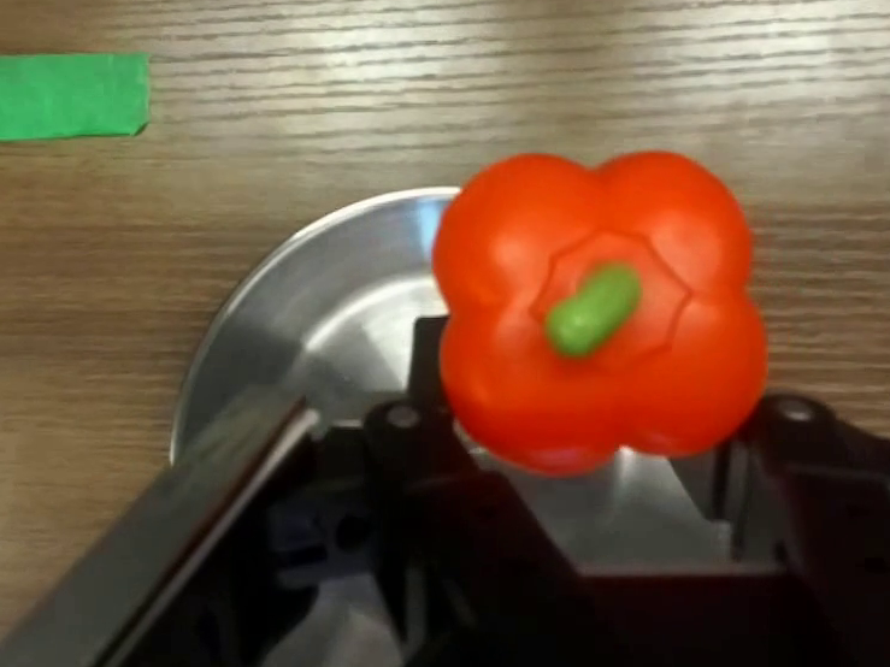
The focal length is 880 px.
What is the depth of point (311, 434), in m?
0.120
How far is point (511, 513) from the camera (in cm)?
9.7
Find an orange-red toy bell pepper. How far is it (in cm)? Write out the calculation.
Location: (601, 376)
Edges: (449, 323), (750, 299)
Size in the image = sqrt((750 - 449)^2 + (323 - 299)^2) = 302 px
True size ≈ 4.1 cm
Distance from the camera = focal length * true size / size in the image = 880 * 4.1 / 302 = 11.9 cm
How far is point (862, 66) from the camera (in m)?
0.237
